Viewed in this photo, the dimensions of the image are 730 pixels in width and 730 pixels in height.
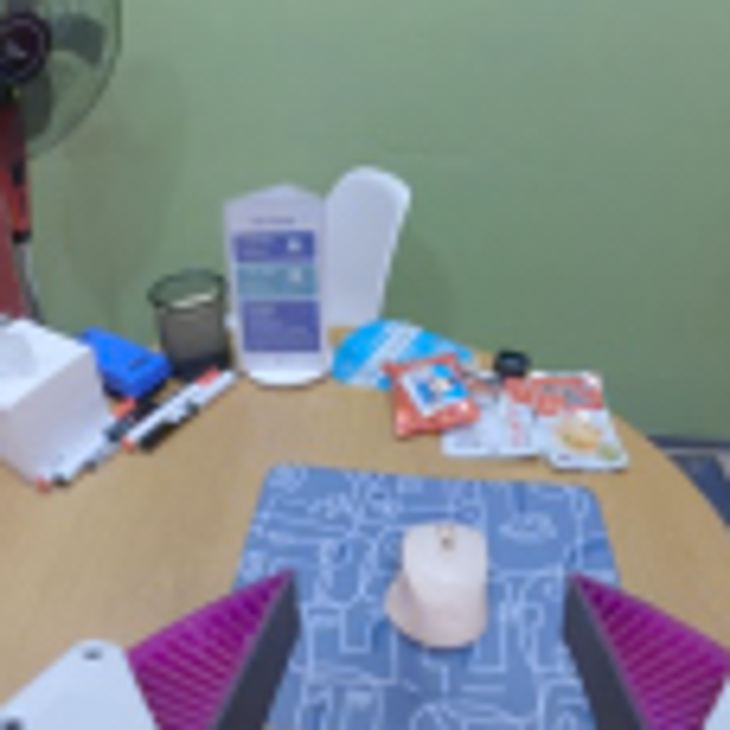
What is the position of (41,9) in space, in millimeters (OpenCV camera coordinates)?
(-607, -632, 710)

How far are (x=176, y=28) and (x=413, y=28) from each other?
57.2 cm

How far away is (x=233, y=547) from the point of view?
1.408ft

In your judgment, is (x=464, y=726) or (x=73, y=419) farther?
(x=73, y=419)

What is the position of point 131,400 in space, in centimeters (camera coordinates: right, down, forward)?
(-25.3, 3.6, 56.7)

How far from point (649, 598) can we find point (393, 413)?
312 mm

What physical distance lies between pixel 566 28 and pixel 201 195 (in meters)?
0.972

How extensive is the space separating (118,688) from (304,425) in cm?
47.9

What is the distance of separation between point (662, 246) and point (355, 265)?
0.832m

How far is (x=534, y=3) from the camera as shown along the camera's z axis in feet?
3.340

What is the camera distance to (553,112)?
1150 mm

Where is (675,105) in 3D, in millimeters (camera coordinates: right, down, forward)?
(723, -633, 1087)

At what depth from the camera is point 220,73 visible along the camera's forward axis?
118.0cm

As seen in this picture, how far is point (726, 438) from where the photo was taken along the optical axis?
1.580m

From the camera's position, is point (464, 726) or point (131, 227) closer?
point (464, 726)

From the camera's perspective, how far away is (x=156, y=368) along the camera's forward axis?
58.6 centimetres

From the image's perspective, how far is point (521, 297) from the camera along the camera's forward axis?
1411 millimetres

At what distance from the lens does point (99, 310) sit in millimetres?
1564

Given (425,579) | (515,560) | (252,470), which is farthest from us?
(252,470)

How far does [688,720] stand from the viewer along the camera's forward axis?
72 millimetres

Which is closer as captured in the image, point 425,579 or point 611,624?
point 611,624

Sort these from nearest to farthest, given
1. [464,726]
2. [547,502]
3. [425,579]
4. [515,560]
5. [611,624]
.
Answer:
[611,624] → [464,726] → [425,579] → [515,560] → [547,502]

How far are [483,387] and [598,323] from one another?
3.157 ft
